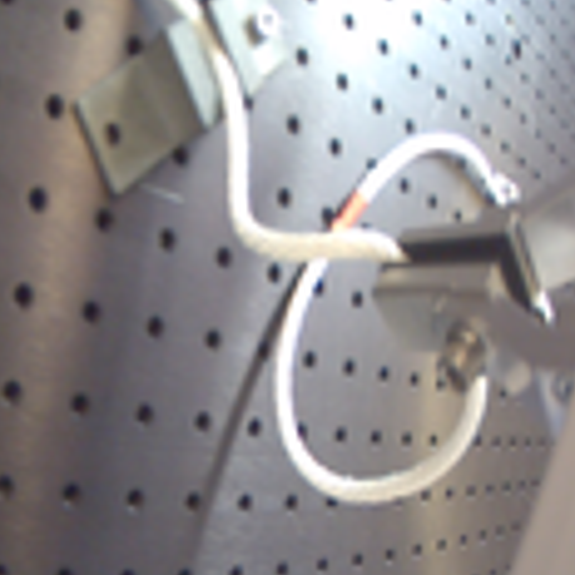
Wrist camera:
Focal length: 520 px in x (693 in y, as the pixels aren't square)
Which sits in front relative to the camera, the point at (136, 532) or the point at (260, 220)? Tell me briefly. Going with the point at (136, 532).
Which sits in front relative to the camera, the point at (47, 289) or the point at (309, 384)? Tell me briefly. Going with the point at (47, 289).
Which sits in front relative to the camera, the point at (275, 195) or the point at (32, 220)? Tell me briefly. Going with the point at (32, 220).
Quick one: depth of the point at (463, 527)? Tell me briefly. Looks like 12.4 inches.
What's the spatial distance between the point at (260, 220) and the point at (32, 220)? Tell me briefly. Somewhere around 3.6 inches.
